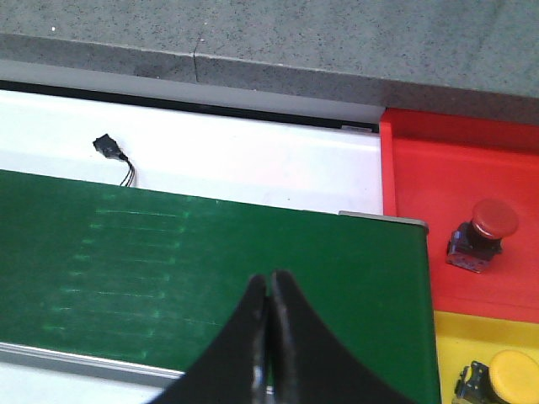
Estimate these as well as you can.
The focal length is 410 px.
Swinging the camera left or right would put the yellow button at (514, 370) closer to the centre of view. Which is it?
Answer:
Right.
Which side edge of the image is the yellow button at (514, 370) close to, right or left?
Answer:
Right.
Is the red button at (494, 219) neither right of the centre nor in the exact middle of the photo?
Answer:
No.
